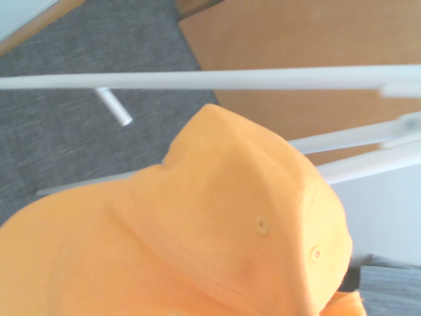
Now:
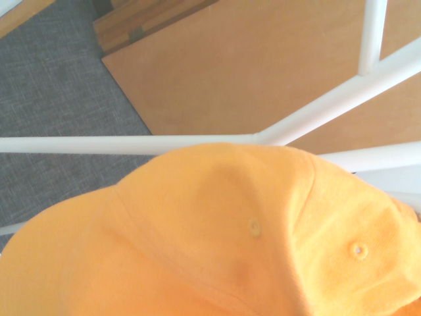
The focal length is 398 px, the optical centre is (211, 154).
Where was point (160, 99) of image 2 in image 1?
[233, 68]
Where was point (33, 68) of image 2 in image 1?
[115, 28]
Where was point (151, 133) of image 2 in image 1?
[219, 103]
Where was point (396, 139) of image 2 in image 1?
out of view
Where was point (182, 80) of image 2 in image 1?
[259, 49]
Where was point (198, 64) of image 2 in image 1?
[280, 32]
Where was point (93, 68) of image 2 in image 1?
[169, 31]
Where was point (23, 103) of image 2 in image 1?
[104, 61]
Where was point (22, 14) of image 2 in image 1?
out of view
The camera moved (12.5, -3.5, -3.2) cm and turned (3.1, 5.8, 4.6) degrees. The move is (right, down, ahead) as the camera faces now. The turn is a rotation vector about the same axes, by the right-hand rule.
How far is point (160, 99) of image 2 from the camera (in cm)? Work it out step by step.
In image 1: (233, 68)
Lens distortion: small
Corrected for the turn = (233, 68) rotated by (-3.1, -5.8, -4.6) degrees = (187, 90)
Shift in x = 187 - 160 = 27 px
Pixels from centre = 187 - 211 = -24 px
Depth = (focal length * move right - pixels from centre * move ahead) / shift = (398 * 12.5 - (-24) * (-3.2)) / 27 = (4975 - 76.8) / 27 = 4898.2 / 27 = 181.4 cm
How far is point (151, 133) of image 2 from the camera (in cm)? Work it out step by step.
In image 1: (219, 103)
Lens distortion: small
Corrected for the turn = (219, 103) rotated by (-3.1, -5.8, -4.6) degrees = (175, 126)
Shift in x = 175 - 151 = 24 px
Pixels from centre = 175 - 211 = -36 px
Depth = (focal length * move right - pixels from centre * move ahead) / shift = (398 * 12.5 - (-36) * (-3.2)) / 24 = (4975 - 115.2) / 24 = 4859.8 / 24 = 202.5 cm
